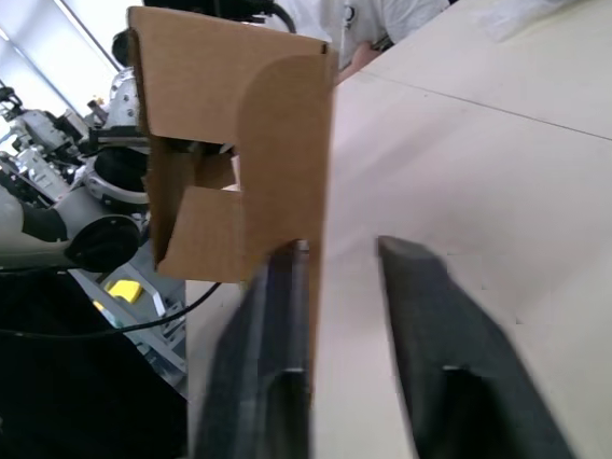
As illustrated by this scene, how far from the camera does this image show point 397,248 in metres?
0.09

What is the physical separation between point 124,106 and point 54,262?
0.16m

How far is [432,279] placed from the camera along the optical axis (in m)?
0.08

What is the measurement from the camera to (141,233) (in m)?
0.40

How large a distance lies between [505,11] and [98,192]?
1.708 feet

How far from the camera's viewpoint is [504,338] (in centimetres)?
6.9

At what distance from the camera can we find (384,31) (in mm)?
1013

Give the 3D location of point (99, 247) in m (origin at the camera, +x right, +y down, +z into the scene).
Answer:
(-0.186, 0.016, 0.374)

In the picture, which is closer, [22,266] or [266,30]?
[266,30]

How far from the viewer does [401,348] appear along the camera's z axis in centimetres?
7.0

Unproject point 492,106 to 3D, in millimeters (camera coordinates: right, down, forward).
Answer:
(184, -122, 411)

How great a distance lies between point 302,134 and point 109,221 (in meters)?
0.32

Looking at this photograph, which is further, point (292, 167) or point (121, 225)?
point (121, 225)

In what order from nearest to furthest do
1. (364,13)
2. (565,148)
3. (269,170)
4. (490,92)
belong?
(269,170) → (565,148) → (490,92) → (364,13)

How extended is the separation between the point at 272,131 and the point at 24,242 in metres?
0.34

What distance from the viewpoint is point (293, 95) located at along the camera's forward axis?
0.10 metres

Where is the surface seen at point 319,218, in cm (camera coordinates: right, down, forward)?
(0.3, -0.3, 10.8)

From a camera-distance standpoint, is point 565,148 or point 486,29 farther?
point 486,29

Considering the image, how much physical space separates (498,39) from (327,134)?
0.52 meters

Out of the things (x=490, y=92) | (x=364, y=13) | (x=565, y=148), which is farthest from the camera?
(x=364, y=13)

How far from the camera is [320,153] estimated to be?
0.10 metres

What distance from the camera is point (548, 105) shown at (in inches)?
14.27
